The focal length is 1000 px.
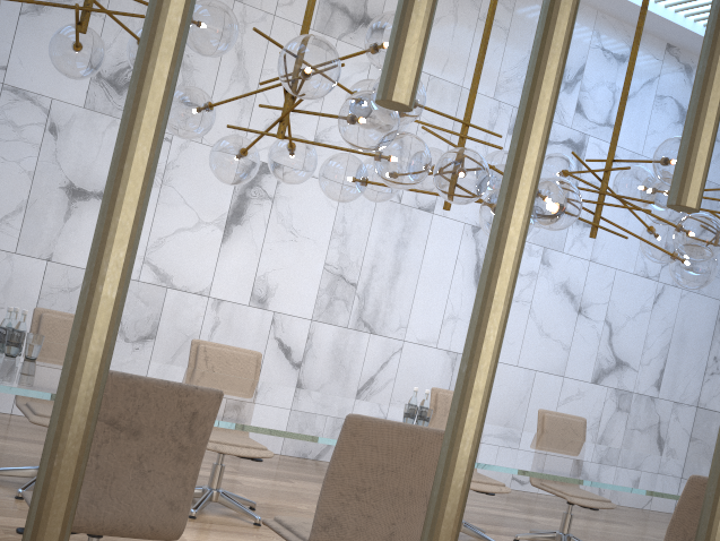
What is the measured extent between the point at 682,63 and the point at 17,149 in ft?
23.0

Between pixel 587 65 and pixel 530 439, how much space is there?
5.15m

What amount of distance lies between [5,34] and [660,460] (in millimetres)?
5916

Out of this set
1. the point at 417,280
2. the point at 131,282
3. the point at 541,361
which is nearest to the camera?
the point at 131,282

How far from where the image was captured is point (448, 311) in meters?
9.76

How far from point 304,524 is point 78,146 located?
4843 mm

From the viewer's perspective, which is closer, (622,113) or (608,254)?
(622,113)

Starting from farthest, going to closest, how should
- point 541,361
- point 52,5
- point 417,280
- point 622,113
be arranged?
point 541,361
point 417,280
point 622,113
point 52,5

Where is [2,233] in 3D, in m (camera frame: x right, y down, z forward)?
(-2.77, -0.28, 7.84)

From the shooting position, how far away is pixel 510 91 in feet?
32.6

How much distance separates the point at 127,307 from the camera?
8321 millimetres

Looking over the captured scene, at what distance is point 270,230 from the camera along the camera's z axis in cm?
886

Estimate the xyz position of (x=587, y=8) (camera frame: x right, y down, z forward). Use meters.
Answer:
(2.32, -2.67, 10.31)

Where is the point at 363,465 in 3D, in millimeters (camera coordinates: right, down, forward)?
(13, 753, 3849)

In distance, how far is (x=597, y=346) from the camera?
10.7m

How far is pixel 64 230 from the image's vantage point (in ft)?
26.4

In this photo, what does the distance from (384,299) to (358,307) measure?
0.93ft

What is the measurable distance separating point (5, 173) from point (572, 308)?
5.74 metres

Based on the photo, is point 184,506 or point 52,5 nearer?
point 184,506

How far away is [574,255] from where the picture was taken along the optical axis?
10.4 meters

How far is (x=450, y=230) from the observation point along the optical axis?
31.9ft

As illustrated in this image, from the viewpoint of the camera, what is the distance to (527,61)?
1001 centimetres

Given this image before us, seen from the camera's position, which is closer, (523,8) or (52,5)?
(52,5)
